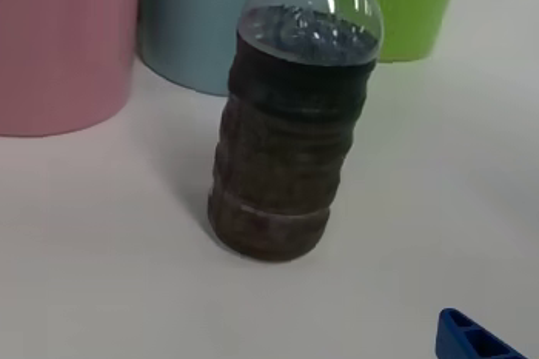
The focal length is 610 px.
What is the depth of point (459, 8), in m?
0.72
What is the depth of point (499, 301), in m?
0.31
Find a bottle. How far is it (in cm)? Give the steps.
Pixel: (294, 94)
Edges: (234, 54), (365, 95)
Size in pixels = √((365 − 234)² + (95 − 54)²) = 137 px
True size ≈ 6.3 cm
Distance from the camera = focal length × true size / size in pixels = 610 × 6.3 / 137 = 28.1 cm
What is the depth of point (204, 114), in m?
0.44
